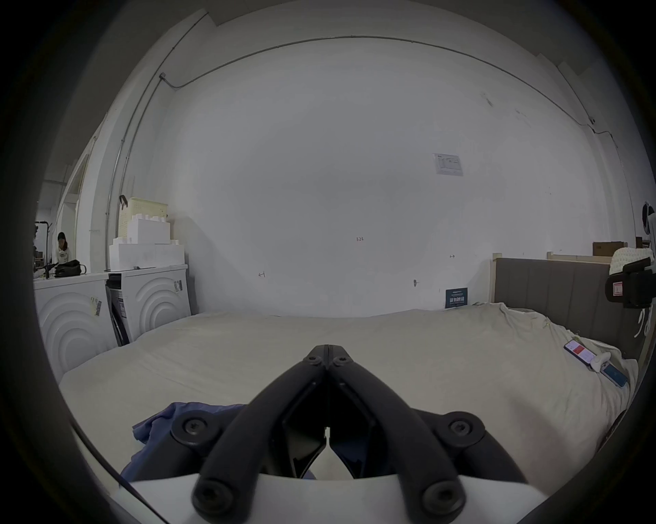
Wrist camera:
For this image, determine the depth of the spot at pixel (x=448, y=279). Measure in centimeters. Tell me briefly. Close to 111 cm.
Please tell me the depth of the spot at pixel (x=339, y=321) as seen from the camera. Measure in centimeters. Answer in a sentence. It's roughly 104 cm from the lens.
Give the depth of the spot at pixel (x=404, y=250) relative to the camera. Measure in centimeters. Tell me briefly. Depth: 114 cm.
Give an estimate of the distance between the spot at pixel (x=392, y=232) and the spot at pixel (x=339, y=321). Measure in centimeters. Tell me briefly. Roughly 62 cm in a straight line.
